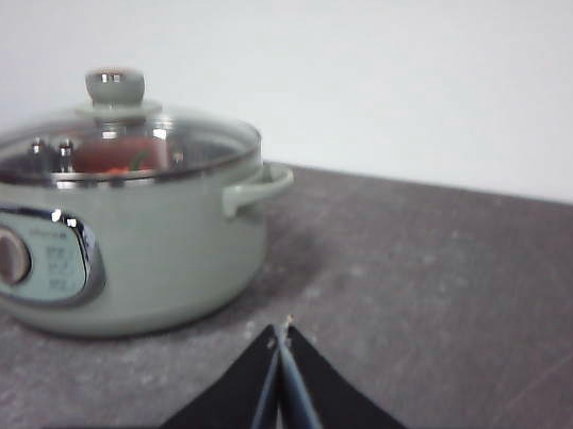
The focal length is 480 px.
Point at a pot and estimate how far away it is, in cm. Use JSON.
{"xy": [114, 218], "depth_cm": 33.0}
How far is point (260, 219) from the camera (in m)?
0.43
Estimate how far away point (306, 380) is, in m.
0.10
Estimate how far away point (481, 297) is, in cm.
45.1
